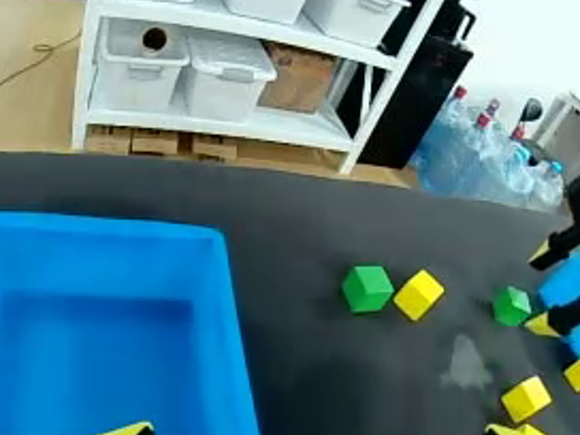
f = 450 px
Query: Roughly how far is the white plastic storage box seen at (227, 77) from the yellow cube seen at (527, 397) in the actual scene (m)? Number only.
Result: 1.396
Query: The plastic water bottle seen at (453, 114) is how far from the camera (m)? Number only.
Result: 1.917
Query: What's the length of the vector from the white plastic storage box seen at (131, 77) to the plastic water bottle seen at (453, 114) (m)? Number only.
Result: 1.387
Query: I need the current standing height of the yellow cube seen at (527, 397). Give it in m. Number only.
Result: 0.031
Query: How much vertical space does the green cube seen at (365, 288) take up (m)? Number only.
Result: 0.027
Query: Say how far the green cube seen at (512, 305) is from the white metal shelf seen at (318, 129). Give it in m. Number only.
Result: 1.476
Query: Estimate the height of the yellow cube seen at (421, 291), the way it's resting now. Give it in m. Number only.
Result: 0.028
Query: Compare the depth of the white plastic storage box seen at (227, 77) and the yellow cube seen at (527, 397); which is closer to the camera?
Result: yellow cube
